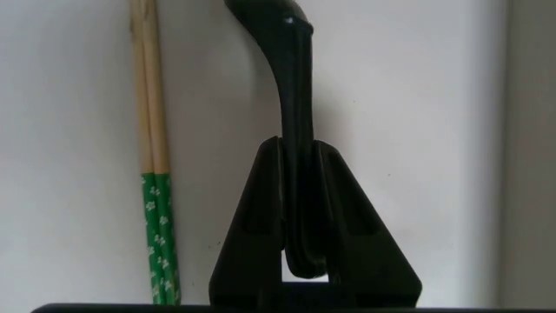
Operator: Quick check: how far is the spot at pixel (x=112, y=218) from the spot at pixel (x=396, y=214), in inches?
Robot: around 7.0 inches
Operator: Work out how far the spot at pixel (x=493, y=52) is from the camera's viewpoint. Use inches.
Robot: around 7.2 inches
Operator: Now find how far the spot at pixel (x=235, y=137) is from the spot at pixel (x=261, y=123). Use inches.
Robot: around 0.7 inches
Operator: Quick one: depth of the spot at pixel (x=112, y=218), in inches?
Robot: around 6.6 inches
